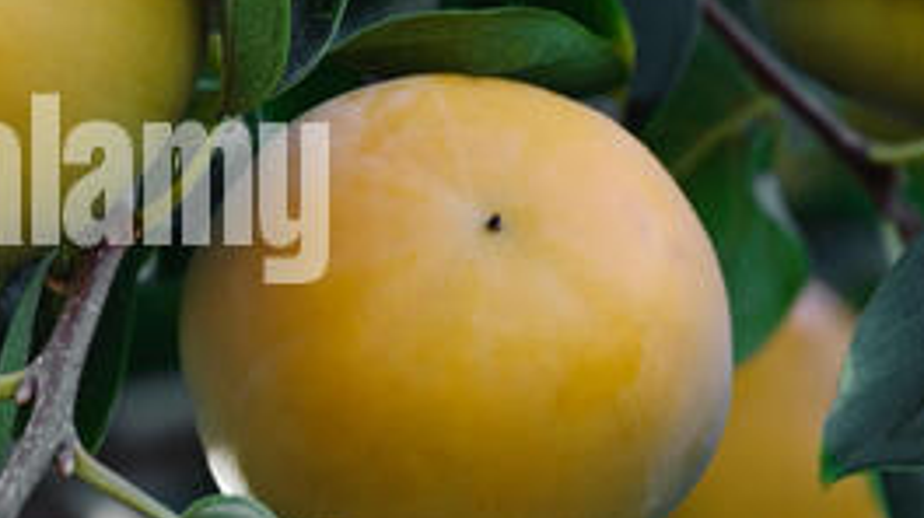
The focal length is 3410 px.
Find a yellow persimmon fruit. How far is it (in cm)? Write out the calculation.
Position in the image: (470, 337)
Edge pixels: (197, 407), (722, 281)
Apparent size = √((722 − 197)² + (407 − 281)²) = 540 px
True size ≈ 7.3 cm
Depth = focal length × true size / apparent size = 3410 × 7.3 / 540 = 46.1 cm
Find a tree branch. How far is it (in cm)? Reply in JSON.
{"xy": [12, 484], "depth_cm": 42.5}
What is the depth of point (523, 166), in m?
0.465
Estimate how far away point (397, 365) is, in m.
0.452
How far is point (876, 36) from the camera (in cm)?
54.8
